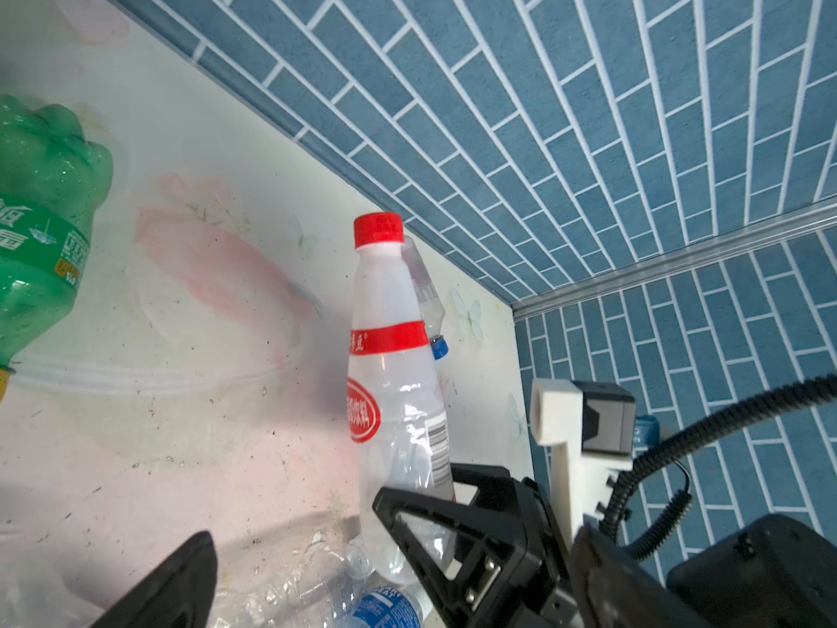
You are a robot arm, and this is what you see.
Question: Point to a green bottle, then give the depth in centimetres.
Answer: (6, 245), 17.7 cm

